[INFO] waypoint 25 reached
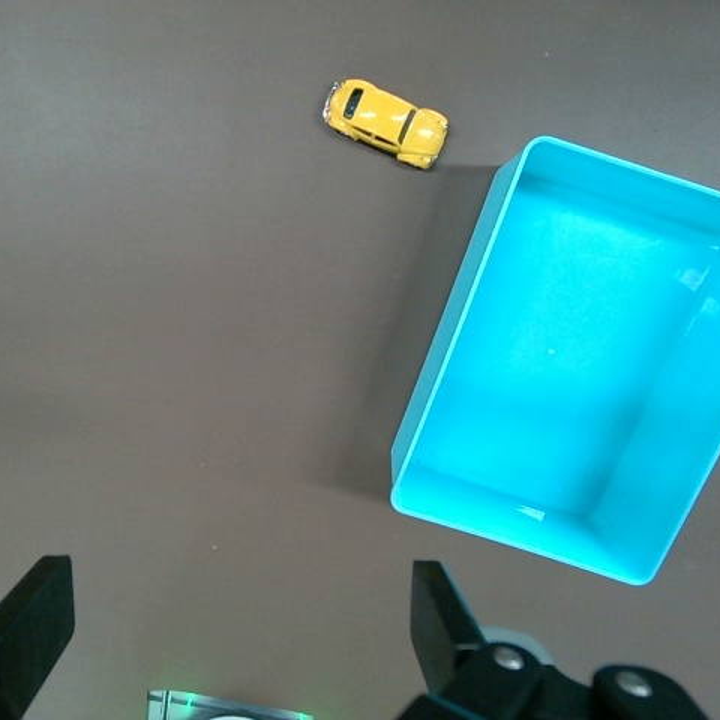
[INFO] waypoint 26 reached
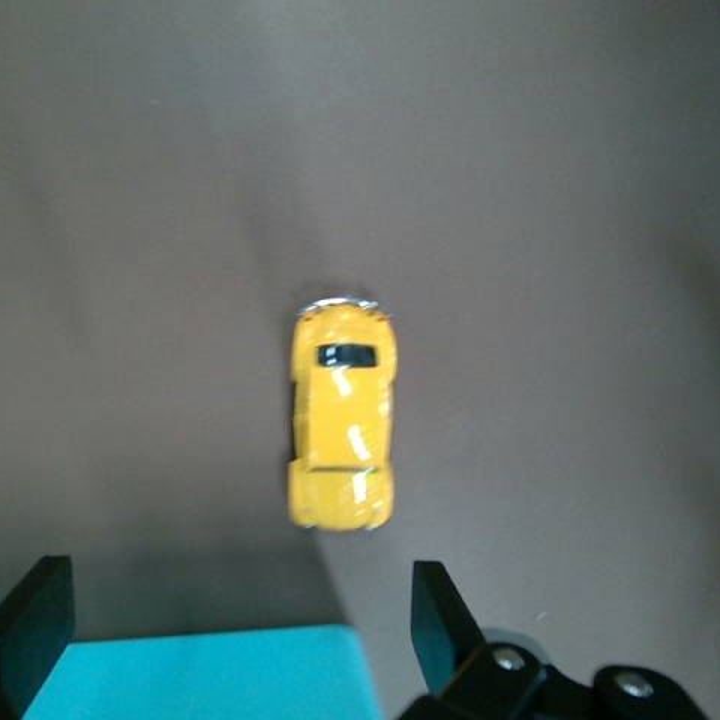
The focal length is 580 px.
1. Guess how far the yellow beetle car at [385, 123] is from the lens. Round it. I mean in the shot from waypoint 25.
That's 20 inches.
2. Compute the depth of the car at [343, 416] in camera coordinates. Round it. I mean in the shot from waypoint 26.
The car at [343, 416] sits about 10 inches away.
